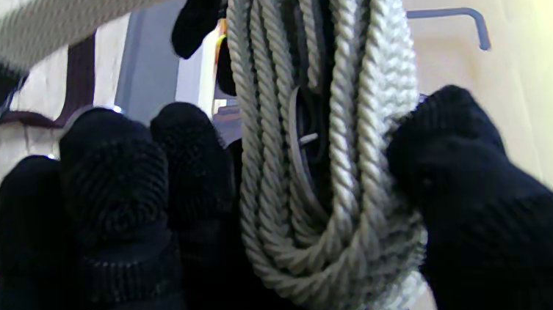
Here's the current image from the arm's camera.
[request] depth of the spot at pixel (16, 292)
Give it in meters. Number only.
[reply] 0.079
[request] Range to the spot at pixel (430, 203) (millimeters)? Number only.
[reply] 76
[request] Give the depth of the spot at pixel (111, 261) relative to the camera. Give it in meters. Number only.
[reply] 0.072
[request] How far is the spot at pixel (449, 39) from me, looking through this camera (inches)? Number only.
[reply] 19.7
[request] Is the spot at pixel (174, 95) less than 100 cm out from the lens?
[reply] yes
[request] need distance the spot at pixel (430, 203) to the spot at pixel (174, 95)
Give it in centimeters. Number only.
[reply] 47.6
